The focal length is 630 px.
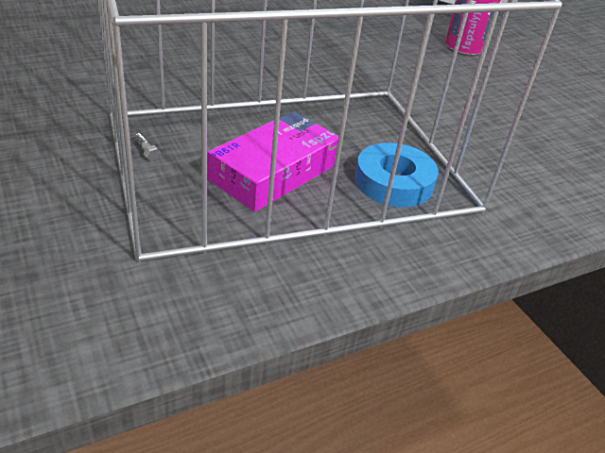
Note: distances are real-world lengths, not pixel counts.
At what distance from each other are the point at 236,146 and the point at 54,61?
0.919 ft

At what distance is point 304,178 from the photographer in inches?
21.46

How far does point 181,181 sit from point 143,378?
0.202 meters

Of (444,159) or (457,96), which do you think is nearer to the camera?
(444,159)

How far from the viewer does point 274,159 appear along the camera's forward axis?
0.433m

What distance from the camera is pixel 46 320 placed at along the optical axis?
1.336ft

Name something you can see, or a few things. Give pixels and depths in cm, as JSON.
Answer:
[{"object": "box", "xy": [252, 158], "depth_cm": 51.8}, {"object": "bolt", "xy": [147, 148], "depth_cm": 54.5}]

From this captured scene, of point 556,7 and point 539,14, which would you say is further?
point 539,14

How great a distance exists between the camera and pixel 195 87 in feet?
2.167

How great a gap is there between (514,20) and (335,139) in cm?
48.9

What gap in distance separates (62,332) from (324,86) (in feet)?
1.333

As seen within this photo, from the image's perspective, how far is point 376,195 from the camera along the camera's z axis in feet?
1.760

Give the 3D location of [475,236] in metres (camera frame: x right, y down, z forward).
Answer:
(0.143, 0.008, 0.517)

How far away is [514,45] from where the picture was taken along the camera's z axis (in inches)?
32.51

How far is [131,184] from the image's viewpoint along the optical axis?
0.409 m

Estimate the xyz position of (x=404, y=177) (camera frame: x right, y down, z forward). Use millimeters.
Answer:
(87, -42, 538)

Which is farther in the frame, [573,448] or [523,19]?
[573,448]

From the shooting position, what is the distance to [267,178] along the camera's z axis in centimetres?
50.2
